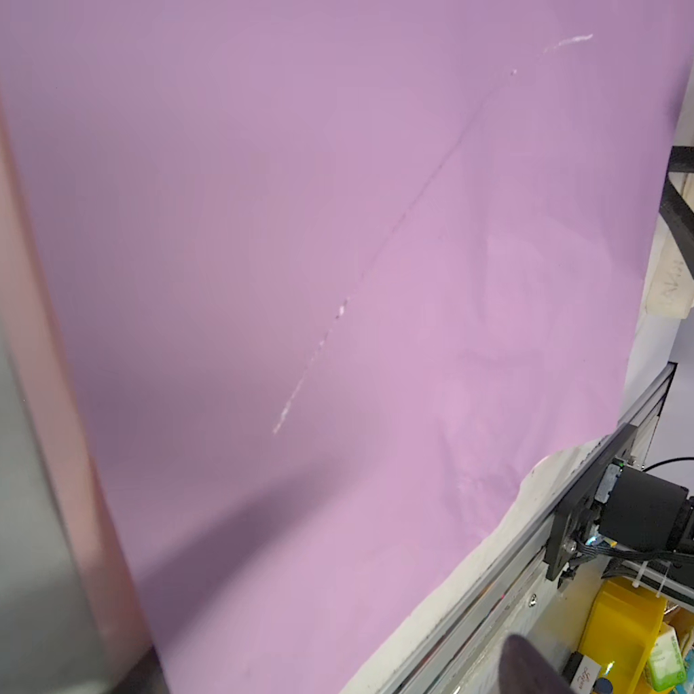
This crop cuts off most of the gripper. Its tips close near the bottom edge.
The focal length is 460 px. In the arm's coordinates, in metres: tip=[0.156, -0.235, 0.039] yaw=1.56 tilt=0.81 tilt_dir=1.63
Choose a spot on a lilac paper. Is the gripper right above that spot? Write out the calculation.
Lilac paper: pixel (341, 199)
Spot straight below the gripper: (263, 595)
Offset right in the picture ≈ 0.020 m
Offset up in the picture ≈ 0.082 m
Picture right, in the arm's axes = (cos(yaw), sin(yaw)) = (cos(1.56), sin(1.56)) = (0.011, 1.000)
Picture up, in the arm's axes = (-sin(yaw), cos(yaw)) = (-1.000, 0.011)
Move = offset right × picture right + offset up × picture up = 0.020 × (0.011, 1.000) + 0.082 × (-1.000, 0.011) = (-0.082, 0.021) m
Target = tip + move = (0.156, -0.235) + (-0.082, 0.021) = (0.074, -0.214) m
Distance to move = √((-0.082)² + 0.021²) = 0.085 m
Lined up (within 0.02 m)? 0.085 ≥ 0.02, so no
